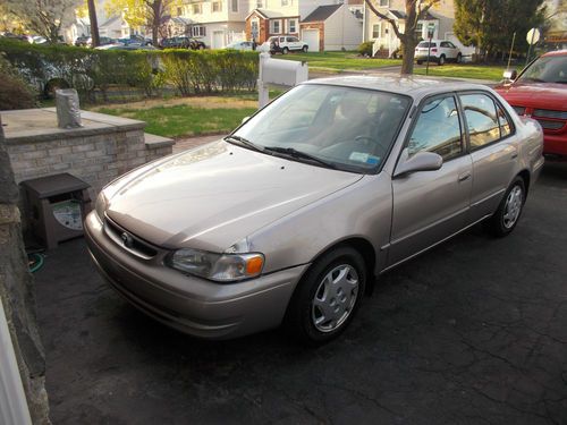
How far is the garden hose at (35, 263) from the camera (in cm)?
434.8
